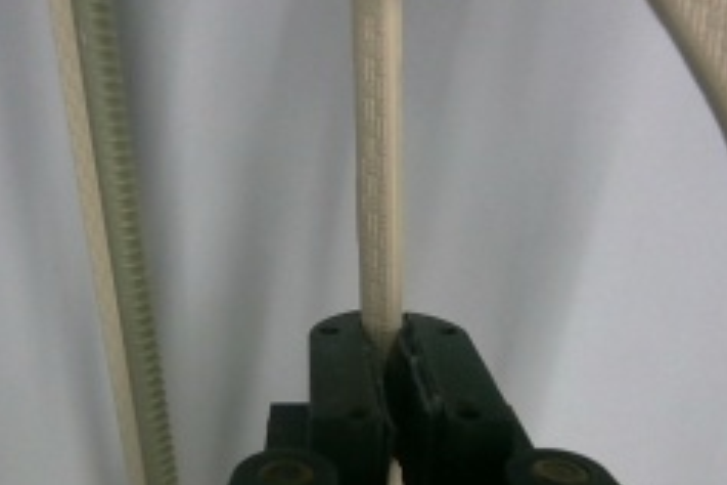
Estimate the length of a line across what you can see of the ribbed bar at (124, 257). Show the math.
True span ≈ 1.1 cm
Endpoints: (94, 262), (146, 254)
Span in the image = √((146 - 94)² + (262 - 254)²) = 53 px
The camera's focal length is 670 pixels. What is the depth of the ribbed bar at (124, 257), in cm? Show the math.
Distance from the camera = focal length · true span / span in the image = 670 · 1.1 / 53 = 13.9 cm
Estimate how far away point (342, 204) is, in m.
0.17
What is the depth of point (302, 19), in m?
0.15
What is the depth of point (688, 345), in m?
0.21
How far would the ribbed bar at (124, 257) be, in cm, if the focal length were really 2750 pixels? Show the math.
Distance from the camera = focal length · true span / span in the image = 2750 · 1.1 / 53 = 57.1 cm
